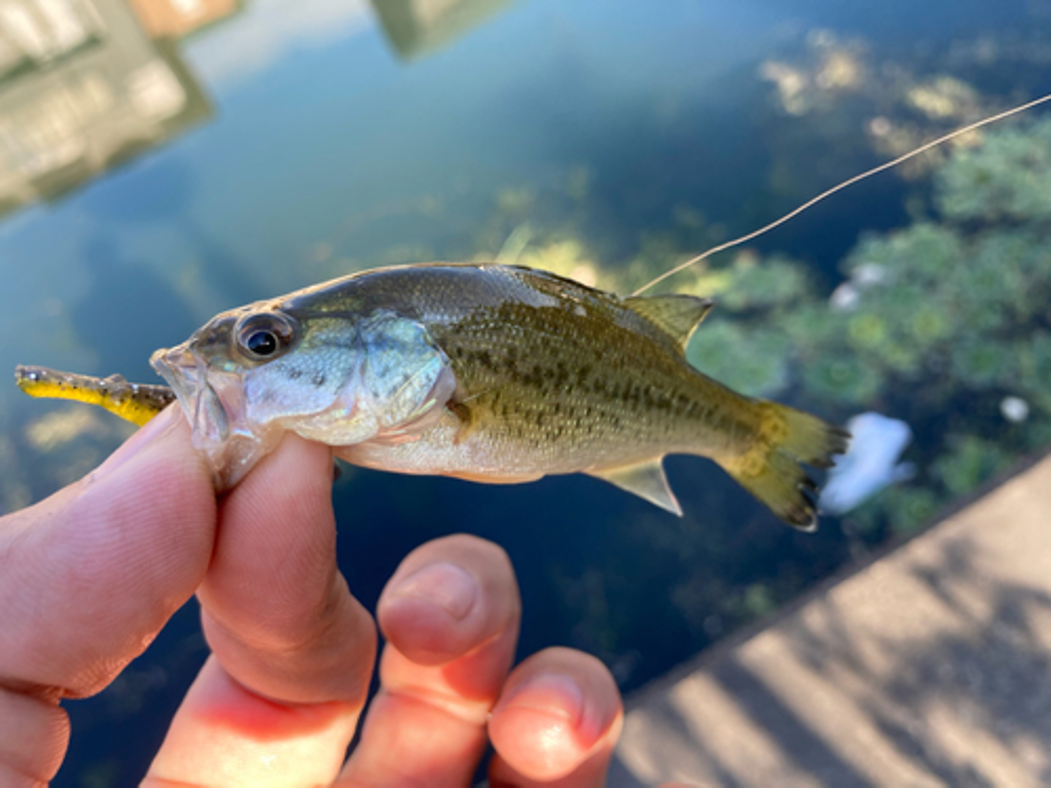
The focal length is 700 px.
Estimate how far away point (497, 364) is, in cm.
9.3
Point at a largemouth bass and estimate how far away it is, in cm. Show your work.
Pixel: (486, 383)
Opposite edges: (158, 351), (846, 433)
Apparent size = √((846 - 158)² + (433 - 351)²) = 693 px
Actual size ≈ 9.3 cm
Depth = focal length · actual size / apparent size = 700 · 9.3 / 693 = 9.4 cm
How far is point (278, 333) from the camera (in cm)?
8.6
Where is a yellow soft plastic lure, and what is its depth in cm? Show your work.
Pixel: (97, 391)
Opposite edges: (15, 377), (169, 404)
Apparent size = √((169 - 15)² + (404 - 377)²) = 156 px
Actual size ≈ 1.8 cm
Depth = focal length · actual size / apparent size = 700 · 1.8 / 156 = 8.1 cm
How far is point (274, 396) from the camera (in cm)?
8.4
